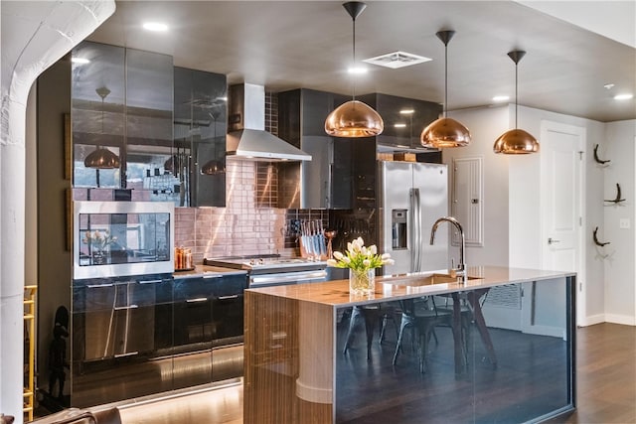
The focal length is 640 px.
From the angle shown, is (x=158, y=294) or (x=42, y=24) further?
(x=158, y=294)

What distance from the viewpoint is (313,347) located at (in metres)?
3.11

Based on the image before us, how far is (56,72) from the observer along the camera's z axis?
4.15 metres

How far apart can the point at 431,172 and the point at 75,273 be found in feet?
12.1

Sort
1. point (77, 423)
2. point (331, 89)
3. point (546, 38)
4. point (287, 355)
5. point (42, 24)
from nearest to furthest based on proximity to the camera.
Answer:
point (77, 423), point (42, 24), point (287, 355), point (546, 38), point (331, 89)

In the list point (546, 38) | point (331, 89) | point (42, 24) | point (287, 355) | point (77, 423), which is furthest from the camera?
point (331, 89)

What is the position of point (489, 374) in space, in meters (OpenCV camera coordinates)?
(1.06, 1.01, 3.95)

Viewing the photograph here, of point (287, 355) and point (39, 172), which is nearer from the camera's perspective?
point (287, 355)

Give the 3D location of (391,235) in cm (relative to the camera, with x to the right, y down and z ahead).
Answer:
(69, 23, 605)

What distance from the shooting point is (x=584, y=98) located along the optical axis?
20.7ft

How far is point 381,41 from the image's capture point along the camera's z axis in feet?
13.6

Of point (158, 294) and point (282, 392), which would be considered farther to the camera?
point (158, 294)

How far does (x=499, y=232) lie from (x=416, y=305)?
3.45 metres

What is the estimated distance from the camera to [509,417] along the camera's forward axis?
405 cm

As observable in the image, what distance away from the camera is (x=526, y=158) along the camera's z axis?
680cm

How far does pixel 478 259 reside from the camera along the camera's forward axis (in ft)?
22.5

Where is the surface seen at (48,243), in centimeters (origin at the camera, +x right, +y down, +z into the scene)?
(-178, 21, 420)

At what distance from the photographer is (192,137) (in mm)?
4965

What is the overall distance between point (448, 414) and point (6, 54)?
294 cm

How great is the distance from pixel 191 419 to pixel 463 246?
213cm

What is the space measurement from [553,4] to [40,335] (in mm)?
3825

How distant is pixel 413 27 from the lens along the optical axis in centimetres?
385

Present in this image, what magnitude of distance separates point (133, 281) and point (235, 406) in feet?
3.67
